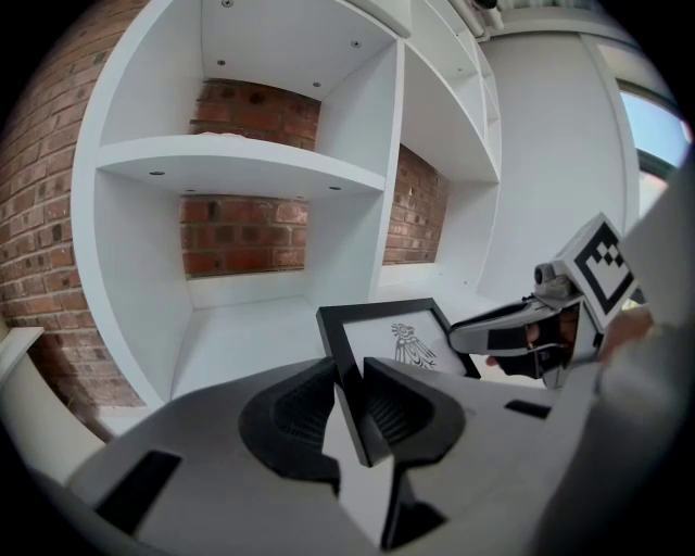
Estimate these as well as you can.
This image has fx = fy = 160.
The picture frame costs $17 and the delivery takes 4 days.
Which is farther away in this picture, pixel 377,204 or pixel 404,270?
pixel 404,270

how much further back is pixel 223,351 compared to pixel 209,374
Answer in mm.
42 mm

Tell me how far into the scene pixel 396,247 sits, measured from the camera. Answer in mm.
711 mm

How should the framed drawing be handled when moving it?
Grip it firmly by the edges of its frame and avoid pressing on the picture.

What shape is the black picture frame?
Rectangular

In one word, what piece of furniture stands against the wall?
Shelf

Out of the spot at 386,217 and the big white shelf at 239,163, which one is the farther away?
the spot at 386,217

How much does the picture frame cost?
The picture frame costs $17.

